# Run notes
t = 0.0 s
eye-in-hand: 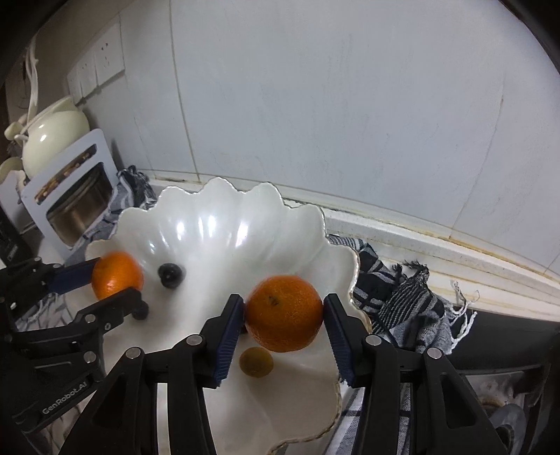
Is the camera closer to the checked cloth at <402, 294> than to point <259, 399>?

No.

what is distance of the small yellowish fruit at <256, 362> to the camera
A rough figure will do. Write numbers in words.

One hundred forty-eight millimetres.

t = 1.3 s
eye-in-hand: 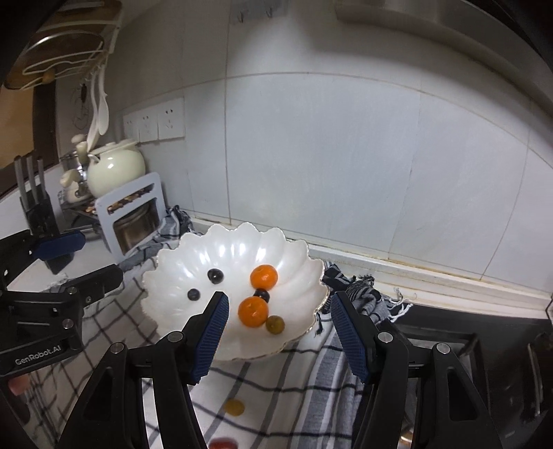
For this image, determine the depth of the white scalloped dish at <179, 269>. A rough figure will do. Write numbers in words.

Three hundred fifty millimetres.

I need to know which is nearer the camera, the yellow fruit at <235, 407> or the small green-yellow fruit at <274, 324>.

The yellow fruit.

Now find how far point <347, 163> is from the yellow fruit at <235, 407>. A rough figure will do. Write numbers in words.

Three hundred eighty millimetres.

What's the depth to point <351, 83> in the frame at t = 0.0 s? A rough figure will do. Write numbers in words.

One hundred forty-one millimetres.

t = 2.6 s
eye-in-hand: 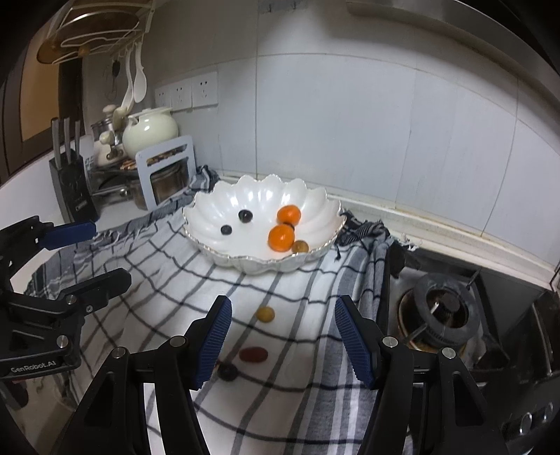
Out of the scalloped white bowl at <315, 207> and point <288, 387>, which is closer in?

Point <288, 387>.

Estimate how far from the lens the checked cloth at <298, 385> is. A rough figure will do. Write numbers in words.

One hundred ninety-five millimetres.

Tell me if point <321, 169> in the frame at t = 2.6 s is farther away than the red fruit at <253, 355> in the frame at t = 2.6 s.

Yes.

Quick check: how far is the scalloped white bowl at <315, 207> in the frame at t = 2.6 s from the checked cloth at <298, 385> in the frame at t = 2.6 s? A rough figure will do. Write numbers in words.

Three hundred thirty-nine millimetres.

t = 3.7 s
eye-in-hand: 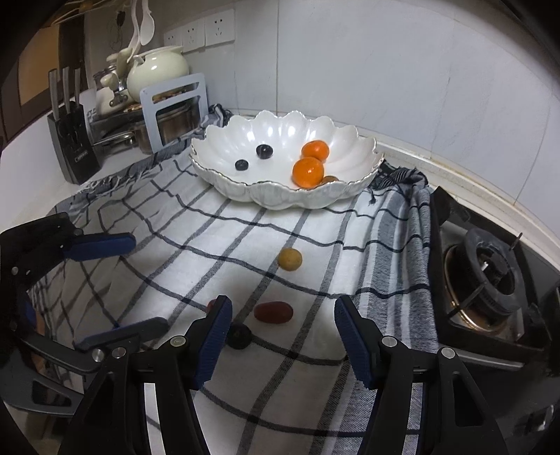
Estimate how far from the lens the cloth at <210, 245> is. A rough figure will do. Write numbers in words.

Two hundred thirty-four millimetres.

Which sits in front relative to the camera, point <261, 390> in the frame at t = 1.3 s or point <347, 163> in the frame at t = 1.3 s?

Point <261, 390> in the frame at t = 1.3 s.

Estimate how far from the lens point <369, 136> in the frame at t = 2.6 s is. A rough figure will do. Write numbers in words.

Three hundred seventy-four millimetres.

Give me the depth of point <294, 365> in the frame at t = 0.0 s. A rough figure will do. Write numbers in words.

One hundred fifty-five millimetres.

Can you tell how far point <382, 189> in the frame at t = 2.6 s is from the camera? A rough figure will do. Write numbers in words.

Four hundred twenty-five millimetres.

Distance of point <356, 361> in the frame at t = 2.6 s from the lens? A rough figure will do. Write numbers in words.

Seventy-eight millimetres.

